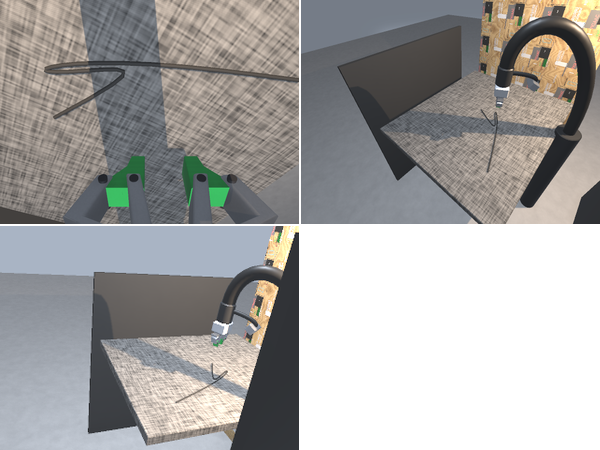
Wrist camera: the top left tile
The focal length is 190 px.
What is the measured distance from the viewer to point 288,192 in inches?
56.29

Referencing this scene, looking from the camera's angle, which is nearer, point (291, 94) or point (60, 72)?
point (60, 72)

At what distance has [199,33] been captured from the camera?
217 mm

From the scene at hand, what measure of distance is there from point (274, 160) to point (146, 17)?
31.4 centimetres

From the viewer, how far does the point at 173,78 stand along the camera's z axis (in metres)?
0.246

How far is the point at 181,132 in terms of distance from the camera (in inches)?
11.57

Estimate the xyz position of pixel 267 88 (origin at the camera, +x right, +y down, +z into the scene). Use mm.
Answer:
(158, -31, 256)

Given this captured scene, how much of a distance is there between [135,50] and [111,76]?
0.046 meters

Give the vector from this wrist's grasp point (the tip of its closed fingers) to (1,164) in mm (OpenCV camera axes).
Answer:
(-261, 58, 213)

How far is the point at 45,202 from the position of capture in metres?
0.385

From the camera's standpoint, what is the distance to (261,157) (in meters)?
0.325

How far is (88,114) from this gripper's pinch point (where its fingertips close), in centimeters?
18.9

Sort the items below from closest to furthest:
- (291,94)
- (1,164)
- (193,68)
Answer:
(193,68), (291,94), (1,164)

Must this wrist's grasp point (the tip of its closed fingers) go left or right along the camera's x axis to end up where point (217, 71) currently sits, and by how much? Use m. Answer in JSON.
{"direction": "right", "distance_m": 0.076}

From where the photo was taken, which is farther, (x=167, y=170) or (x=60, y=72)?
(x=167, y=170)

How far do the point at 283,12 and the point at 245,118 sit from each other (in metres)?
0.139

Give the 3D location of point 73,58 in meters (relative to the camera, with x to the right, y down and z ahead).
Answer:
(-0.091, -0.065, 0.231)

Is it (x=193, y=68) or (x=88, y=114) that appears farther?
(x=88, y=114)

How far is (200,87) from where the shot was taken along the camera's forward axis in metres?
0.253

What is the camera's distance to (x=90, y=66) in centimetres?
23.7

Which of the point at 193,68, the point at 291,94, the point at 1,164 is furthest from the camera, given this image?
the point at 1,164

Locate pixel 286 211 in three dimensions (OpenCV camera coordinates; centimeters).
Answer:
(112.0, 81.3, 156.4)

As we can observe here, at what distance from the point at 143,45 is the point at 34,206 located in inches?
15.62

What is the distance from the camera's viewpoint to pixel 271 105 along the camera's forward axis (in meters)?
0.270

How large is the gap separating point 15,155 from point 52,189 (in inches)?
3.84

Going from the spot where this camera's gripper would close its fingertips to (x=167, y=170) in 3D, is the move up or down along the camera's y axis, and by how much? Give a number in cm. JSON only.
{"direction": "down", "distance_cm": 7.4}

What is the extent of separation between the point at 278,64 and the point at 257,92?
4.2 centimetres
